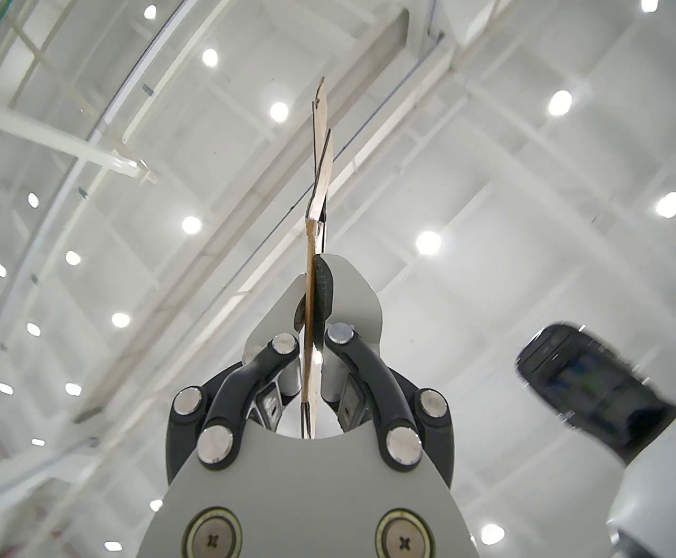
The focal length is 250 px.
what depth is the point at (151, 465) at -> ~404.4 cm.
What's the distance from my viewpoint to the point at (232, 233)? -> ~314.0 cm.
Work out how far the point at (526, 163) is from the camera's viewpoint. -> ~268.4 cm.
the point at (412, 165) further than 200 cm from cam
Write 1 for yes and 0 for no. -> 1
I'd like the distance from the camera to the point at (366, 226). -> ~312.8 cm.
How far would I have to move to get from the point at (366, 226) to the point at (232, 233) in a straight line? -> ~166.1 cm.
